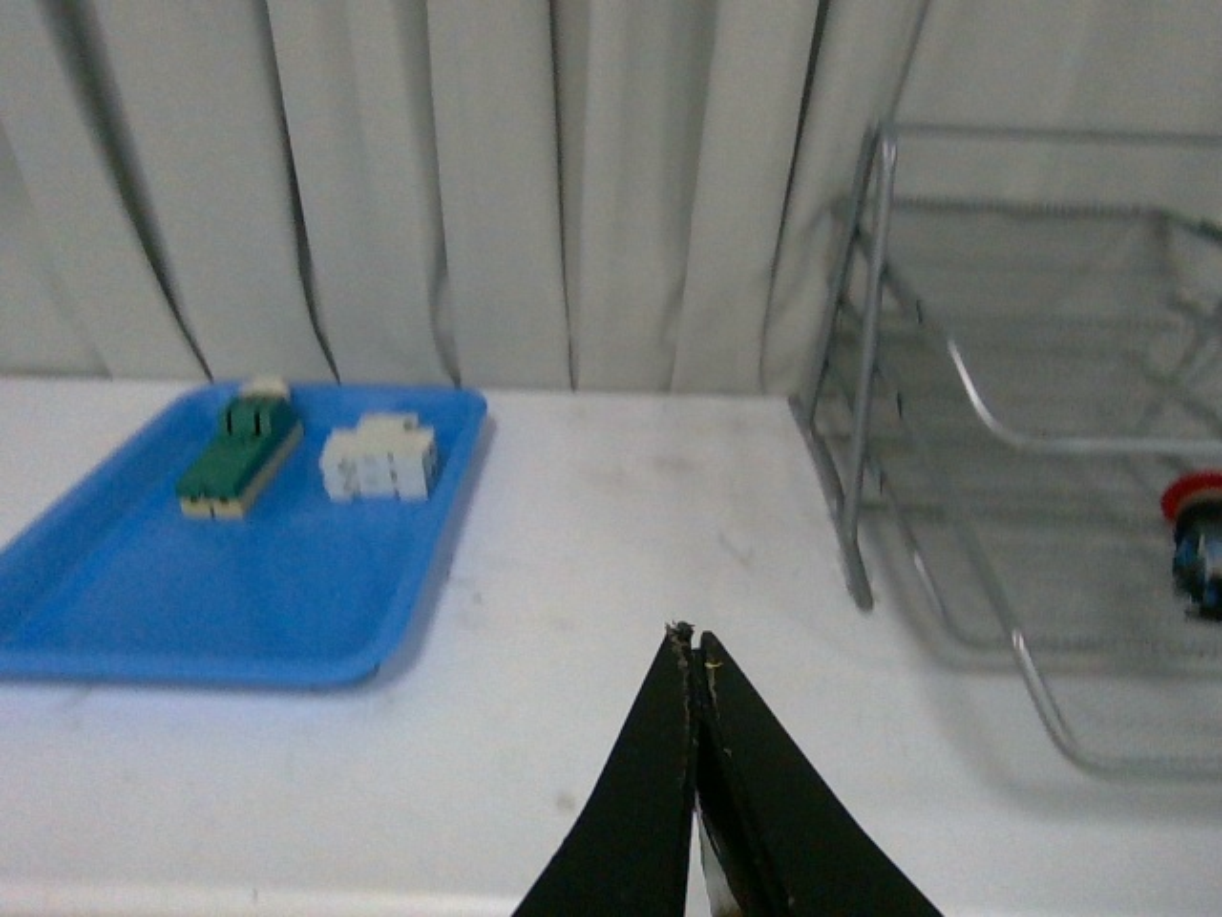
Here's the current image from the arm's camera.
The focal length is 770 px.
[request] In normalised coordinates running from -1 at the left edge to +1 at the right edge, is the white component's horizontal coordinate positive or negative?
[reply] negative
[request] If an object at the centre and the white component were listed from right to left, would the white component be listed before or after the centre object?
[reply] after
